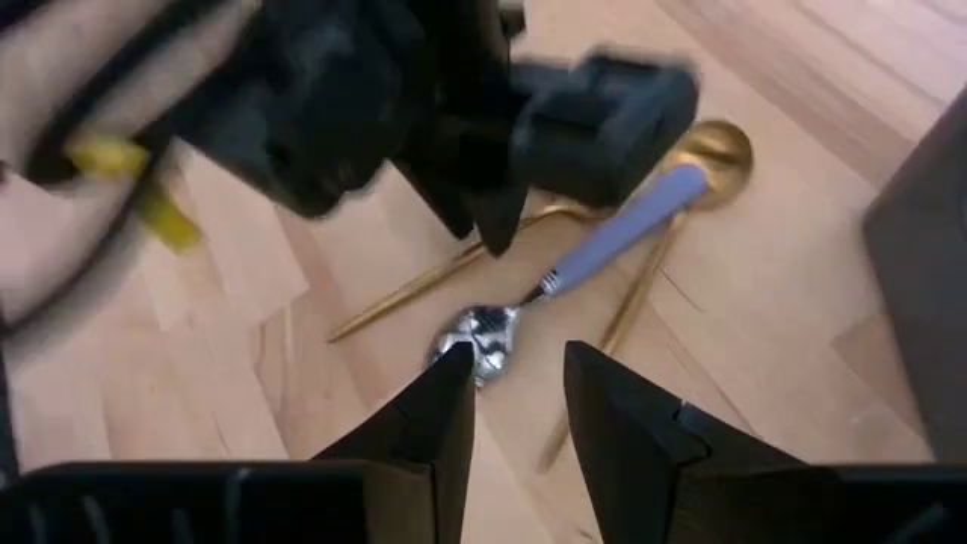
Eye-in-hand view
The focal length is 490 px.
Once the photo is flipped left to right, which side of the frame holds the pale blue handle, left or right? left
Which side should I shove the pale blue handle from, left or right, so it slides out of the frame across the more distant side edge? right
